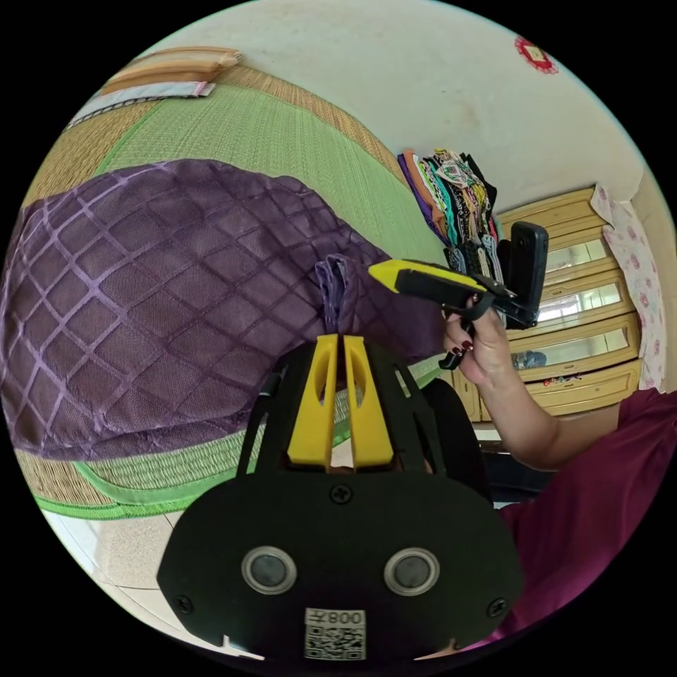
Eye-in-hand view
Operator: Tell me the distance from the viewpoint to point 238,228. Answer in millimeters. Digits only.
Robot: 196
Operator: Tell me the distance from the viewpoint to point 244,334. Answer in millimeters. Digits only.
Robot: 195
Operator: Tell me the distance from the viewpoint to point 216,455. Answer in millimeters. Digits only.
Robot: 168
Operator: Tell me the distance from the viewpoint to point 371,260. Answer in millimeters. Digits only.
Robot: 377
Operator: Tell me the distance from the viewpoint to point 422,181. Answer in millimeters. Digits only.
Robot: 851
Operator: Tell me the distance from the viewpoint to point 226,206. Answer in millimeters. Digits only.
Robot: 182
Operator: Determine the distance from point 422,181 to point 216,455. Answer in millimeters. Digits only.
Robot: 1392
Operator: Is the camera more than 400 millimetres away from point 259,175? Reply YES or NO.
Robot: NO
